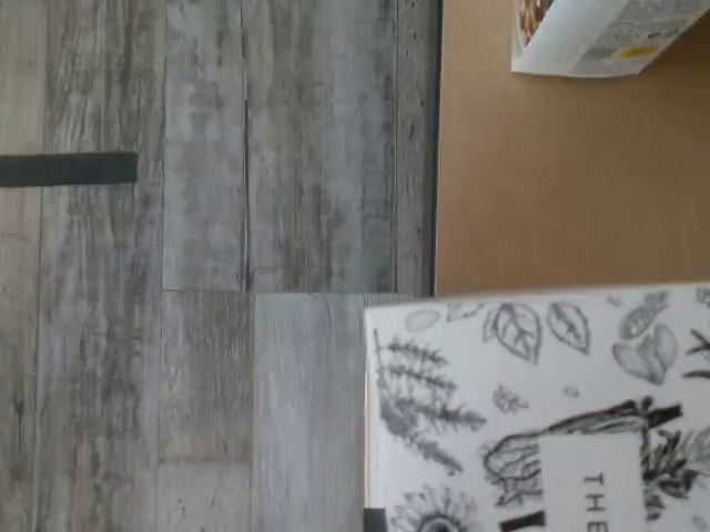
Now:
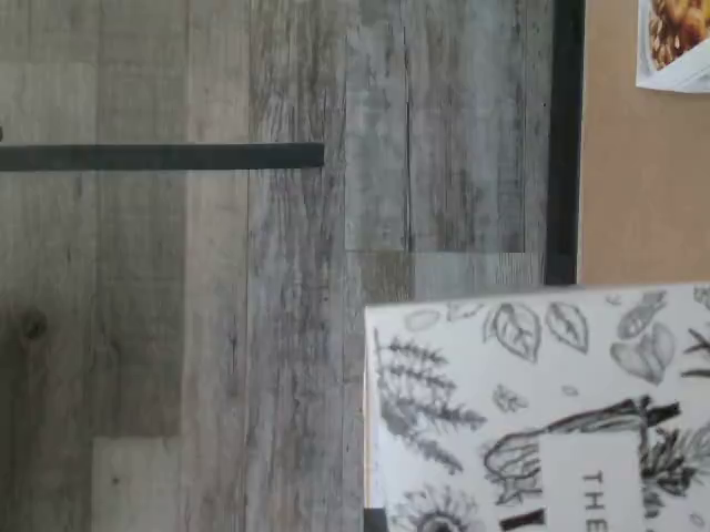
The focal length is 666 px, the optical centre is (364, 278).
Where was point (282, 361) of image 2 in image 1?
[80, 435]
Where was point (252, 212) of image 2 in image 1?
[45, 240]
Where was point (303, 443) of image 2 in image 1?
out of view
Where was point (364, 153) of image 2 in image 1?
[189, 165]
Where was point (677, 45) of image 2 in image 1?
[538, 4]
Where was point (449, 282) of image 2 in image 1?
[299, 331]
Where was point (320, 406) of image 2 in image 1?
[128, 493]
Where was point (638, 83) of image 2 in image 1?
[513, 66]
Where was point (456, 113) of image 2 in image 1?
[308, 113]
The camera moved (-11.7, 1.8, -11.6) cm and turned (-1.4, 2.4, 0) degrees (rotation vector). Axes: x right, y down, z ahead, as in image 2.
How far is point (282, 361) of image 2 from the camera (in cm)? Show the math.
Same point in image 1: (80, 435)
Lens distortion: small
With the camera's turn undone = (80, 435) rotated by (1.4, -2.4, 0) degrees = (48, 421)
Disparity in x = 48 - 282 = -234 px
Pixels from centre = 48 - 364 = -316 px
Depth = (focal length * move right - pixels from centre * move ahead) / disparity = (666 * (-11.7) - (-316) * (-11.6)) / (-234) = (-7792.2 - 3665.6) / (-234) = -11457.8 / (-234) = 49.0 cm
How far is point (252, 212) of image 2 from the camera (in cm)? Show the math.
Same point in image 1: (45, 240)
Lens distortion: small
With the camera's turn undone = (45, 240) rotated by (1.4, -2.4, 0) degrees = (9, 223)
Disparity in x = 9 - 252 = -243 px
Pixels from centre = 9 - 364 = -355 px
Depth = (focal length * move right - pixels from centre * move ahead) / disparity = (666 * (-11.7) - (-355) * (-11.6)) / (-243) = (-7792.2 - 4118) / (-243) = -11910.2 / (-243) = 49.0 cm
